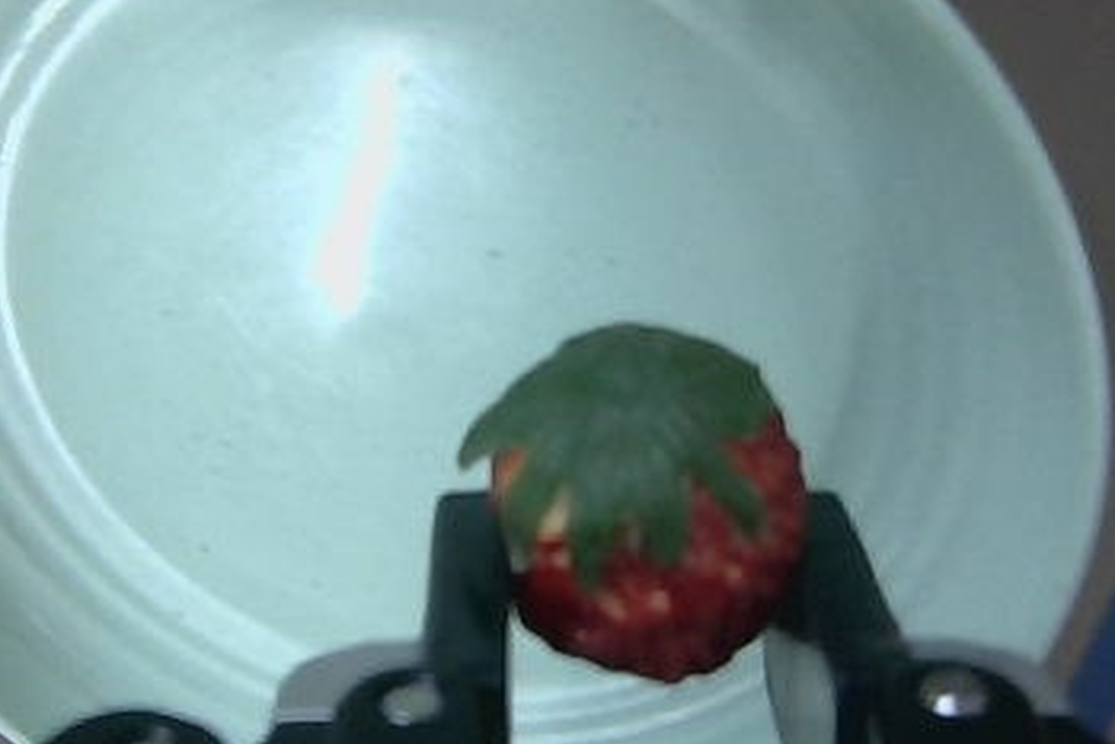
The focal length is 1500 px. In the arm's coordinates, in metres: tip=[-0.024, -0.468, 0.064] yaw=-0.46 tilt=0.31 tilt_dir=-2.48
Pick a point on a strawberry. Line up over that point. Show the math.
Strawberry: pixel (637, 502)
Going straight down, the gripper lands at: (686, 274)
Error right in the picture ≈ 0.001 m
Error up in the picture ≈ 0.027 m, ignoring height (the point only appears below the landing spot because of the viewpoint)
Picture right, in the arm's axes = (cos(yaw), sin(yaw)) = (cos(-0.46), sin(-0.46)) = (0.896, -0.444)
Picture up, in the arm's axes = (-sin(yaw), cos(yaw)) = (0.444, 0.896)
Move = error right * picture right + error up * picture up = 0.001 * (0.896, -0.444) + 0.027 * (0.444, 0.896) = (0.013, 0.024) m
New position = tip + move = (-0.024, -0.468) + (0.013, 0.024) = (-0.011, -0.444) m
Length of the move = sqrt(0.013^2 + 0.024^2) = 0.027 m
Lined up before the move (within 0.02 m)? 0.027 >= 0.02, so no
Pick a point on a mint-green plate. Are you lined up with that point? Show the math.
Mint-green plate: pixel (196, 253)
Going straight down, the gripper lands at: (686, 274)
Error right in the picture ≈ -0.075 m
Error up in the picture ≈ -0.002 m
Picture right, in the arm's axes = (cos(yaw), sin(yaw)) = (cos(-0.46), sin(-0.46)) = (0.896, -0.444)
Picture up, in the arm's axes = (-sin(yaw), cos(yaw)) = (0.444, 0.896)
Move = error right * picture right + error up * picture up = -0.075 * (0.896, -0.444) + (-0.002) * (0.444, 0.896) = (-0.068, 0.032) m
New position = tip + move = (-0.024, -0.468) + (-0.068, 0.032) = (-0.092, -0.436) m
Length of the move = sqrt((-0.068)^2 + 0.032^2) = 0.075 m
Lined up (within 0.02 m)? 0.075 >= 0.02, so no
